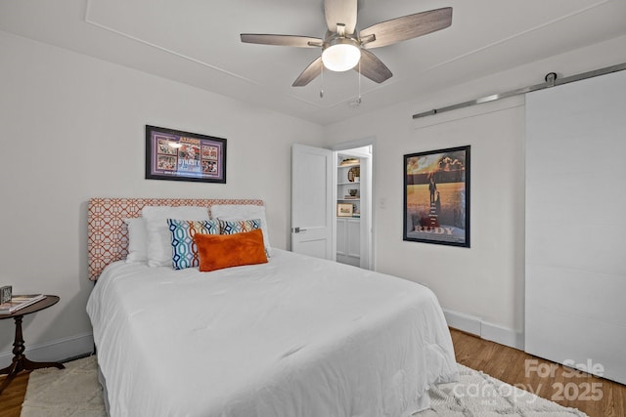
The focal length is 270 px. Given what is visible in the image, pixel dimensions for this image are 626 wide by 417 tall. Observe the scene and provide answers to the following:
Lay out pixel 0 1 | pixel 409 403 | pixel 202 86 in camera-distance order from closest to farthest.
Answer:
pixel 409 403
pixel 0 1
pixel 202 86

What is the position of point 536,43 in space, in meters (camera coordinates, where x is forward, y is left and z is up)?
(2.11, -1.72, 1.27)

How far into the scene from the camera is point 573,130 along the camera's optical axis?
214cm

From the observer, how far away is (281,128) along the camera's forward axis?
374 cm

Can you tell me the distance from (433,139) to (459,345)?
2.10 meters

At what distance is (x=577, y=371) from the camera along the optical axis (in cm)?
210

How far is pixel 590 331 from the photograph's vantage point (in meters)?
2.06

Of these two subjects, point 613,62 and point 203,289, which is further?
point 613,62

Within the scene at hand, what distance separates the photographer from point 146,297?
1497 mm

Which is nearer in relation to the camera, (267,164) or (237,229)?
(237,229)

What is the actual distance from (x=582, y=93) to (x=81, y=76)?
4032 millimetres

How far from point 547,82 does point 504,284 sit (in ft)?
5.90

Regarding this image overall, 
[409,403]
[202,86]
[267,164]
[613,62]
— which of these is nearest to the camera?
[409,403]

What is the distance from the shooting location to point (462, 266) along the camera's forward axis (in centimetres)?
285

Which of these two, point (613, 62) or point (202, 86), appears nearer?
point (613, 62)

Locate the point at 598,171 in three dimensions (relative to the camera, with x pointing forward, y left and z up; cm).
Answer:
(204, -212, 28)

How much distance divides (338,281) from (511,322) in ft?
6.12

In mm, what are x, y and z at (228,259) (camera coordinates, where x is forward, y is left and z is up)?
(2219, 686, -412)

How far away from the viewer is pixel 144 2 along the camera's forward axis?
170cm

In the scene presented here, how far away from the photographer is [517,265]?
2.49 metres

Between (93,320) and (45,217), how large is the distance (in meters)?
0.96

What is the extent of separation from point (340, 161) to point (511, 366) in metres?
4.60

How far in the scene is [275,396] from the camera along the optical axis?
34.6 inches
